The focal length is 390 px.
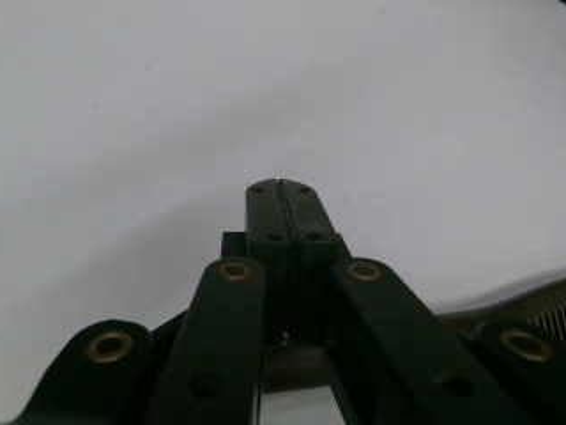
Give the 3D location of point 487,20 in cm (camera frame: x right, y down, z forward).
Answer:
(9.8, -9.3, 19.4)

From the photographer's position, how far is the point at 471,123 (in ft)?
0.581

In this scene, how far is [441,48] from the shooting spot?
186 millimetres

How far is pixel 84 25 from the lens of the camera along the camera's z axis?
0.559 feet

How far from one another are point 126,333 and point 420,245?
5.00 inches

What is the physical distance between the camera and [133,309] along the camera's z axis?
0.139 metres

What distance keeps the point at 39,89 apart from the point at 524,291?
0.218 metres

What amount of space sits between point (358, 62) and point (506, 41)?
0.243ft

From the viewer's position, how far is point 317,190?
0.160 meters

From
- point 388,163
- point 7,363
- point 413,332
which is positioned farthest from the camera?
point 388,163

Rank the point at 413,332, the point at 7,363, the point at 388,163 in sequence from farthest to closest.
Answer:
the point at 388,163 → the point at 7,363 → the point at 413,332

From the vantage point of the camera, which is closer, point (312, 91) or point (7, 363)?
point (7, 363)

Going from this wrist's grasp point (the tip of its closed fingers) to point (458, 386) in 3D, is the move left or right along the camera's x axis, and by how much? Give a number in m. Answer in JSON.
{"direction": "right", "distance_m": 0.024}

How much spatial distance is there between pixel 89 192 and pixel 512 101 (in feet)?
0.622

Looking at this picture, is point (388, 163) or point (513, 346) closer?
point (513, 346)

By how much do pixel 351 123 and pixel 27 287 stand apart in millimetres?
147

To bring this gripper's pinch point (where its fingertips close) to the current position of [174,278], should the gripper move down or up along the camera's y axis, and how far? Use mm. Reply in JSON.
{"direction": "down", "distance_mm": 23}

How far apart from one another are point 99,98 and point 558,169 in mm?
201

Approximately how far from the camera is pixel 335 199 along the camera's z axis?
0.160 metres

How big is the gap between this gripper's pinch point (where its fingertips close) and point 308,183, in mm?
52

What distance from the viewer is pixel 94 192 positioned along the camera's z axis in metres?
0.150

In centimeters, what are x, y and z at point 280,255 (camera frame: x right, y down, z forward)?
(-0.1, 0.9, 7.9)

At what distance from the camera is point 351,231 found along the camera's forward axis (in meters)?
0.157

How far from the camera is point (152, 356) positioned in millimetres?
59

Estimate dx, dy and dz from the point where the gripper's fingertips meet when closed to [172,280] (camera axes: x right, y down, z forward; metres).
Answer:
(-0.043, 0.024, 0.032)

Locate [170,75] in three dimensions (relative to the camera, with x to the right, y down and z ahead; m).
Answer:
(-0.050, -0.061, 0.168)
